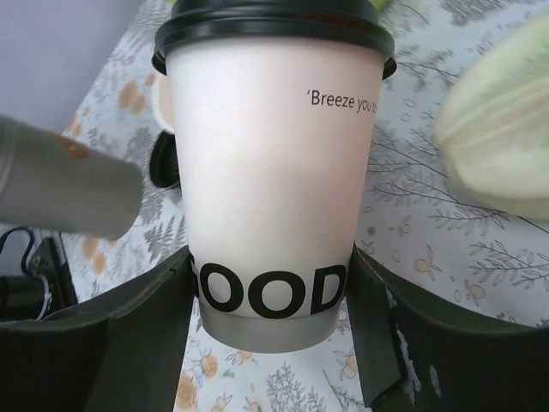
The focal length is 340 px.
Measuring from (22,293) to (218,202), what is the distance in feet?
1.54

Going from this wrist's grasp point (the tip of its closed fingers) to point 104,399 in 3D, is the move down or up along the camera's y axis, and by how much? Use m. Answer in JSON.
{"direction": "down", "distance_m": 0.020}

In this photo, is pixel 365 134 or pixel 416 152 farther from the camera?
pixel 416 152

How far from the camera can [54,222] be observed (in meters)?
0.36

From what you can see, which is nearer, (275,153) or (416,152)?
(275,153)

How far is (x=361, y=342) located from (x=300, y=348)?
0.02m

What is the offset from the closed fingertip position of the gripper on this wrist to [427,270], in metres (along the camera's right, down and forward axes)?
(0.100, 0.020, 0.066)

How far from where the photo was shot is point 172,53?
104 mm

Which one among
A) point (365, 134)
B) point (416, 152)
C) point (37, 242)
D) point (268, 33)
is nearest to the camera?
point (268, 33)

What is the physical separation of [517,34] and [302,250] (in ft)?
0.48

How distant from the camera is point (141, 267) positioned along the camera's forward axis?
381 mm

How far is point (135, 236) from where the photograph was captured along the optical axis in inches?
15.83

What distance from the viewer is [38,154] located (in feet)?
1.05

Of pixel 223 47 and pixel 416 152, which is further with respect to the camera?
pixel 416 152

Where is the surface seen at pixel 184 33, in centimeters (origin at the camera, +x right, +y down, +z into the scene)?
(-2.6, -4.9, 9.4)

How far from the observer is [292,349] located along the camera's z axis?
0.12m

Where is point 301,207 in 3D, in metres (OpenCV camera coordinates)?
(0.008, -0.001, 0.106)

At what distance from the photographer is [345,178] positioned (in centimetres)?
11.0

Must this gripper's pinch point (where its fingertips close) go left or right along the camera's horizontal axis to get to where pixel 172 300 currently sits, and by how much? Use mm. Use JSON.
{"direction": "left", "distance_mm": 31}

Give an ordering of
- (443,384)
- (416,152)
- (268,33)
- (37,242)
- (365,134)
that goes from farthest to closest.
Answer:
(37,242) > (416,152) > (365,134) > (268,33) > (443,384)

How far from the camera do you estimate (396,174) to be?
240 millimetres

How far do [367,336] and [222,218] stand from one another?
0.06 metres

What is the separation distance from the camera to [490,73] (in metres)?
0.15

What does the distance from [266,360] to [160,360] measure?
0.19 meters

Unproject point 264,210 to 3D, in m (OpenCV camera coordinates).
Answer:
(-0.003, 0.000, 0.105)

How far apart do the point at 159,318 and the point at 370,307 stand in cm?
6.4

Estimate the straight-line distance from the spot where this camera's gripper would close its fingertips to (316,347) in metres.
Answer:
0.13
